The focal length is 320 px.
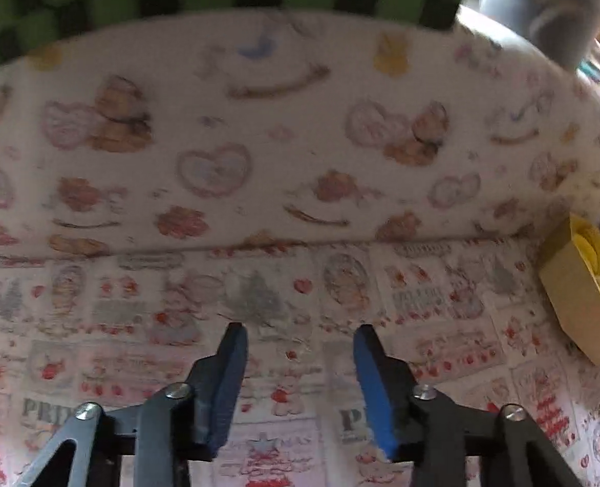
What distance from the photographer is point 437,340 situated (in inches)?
6.50

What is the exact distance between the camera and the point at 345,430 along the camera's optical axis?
0.133 metres

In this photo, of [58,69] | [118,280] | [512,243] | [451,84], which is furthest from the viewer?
[512,243]

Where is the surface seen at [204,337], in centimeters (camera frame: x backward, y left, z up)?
(-15.5, 5.0, -4.9)

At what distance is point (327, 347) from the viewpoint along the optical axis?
0.160 meters

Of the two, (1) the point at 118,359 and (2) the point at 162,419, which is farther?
(1) the point at 118,359

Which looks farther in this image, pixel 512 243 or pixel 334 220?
pixel 512 243

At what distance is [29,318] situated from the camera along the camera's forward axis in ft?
0.461

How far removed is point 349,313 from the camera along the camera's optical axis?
6.81 inches

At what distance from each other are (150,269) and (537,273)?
0.943ft

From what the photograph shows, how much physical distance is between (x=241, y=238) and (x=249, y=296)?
0.117 feet

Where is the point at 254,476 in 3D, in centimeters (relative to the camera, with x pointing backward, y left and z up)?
(-11.5, 2.1, -10.7)

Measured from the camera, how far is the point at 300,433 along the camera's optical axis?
0.130m

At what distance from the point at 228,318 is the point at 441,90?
0.505 ft

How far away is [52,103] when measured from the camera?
3.49 inches

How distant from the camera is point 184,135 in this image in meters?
0.120

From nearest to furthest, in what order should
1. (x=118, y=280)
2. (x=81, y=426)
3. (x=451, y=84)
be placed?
(x=81, y=426) < (x=451, y=84) < (x=118, y=280)

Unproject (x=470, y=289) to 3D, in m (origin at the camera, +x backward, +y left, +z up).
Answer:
(-0.189, -0.115, -0.030)

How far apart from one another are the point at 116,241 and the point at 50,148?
2.92 inches

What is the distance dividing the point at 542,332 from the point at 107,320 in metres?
0.286

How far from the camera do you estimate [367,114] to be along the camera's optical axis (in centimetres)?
12.4

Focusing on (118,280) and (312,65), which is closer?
(312,65)

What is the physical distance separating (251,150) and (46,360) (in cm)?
16.4
